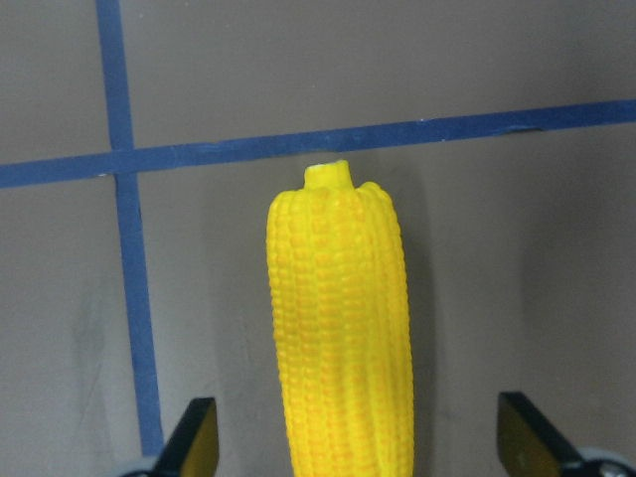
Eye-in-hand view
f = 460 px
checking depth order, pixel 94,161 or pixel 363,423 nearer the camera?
Pixel 363,423 is nearer the lens.

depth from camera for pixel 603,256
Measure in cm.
20.1 cm.

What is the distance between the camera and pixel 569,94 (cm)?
It's about 19.8 cm away.

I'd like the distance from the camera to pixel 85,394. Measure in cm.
Looks like 20.1 cm.

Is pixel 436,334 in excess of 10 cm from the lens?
Yes

